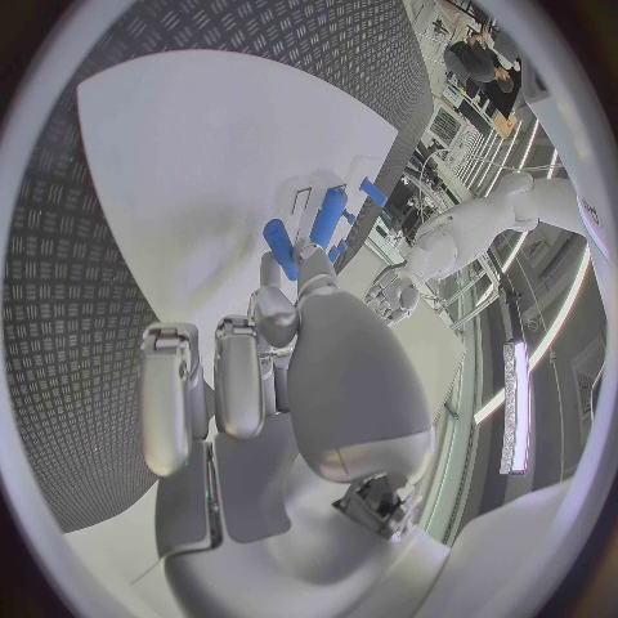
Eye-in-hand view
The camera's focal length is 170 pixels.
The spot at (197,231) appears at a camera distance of 8.7 centimeters.
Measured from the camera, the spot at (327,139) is 12.4 centimeters away.
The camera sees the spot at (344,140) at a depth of 14.2 centimeters.
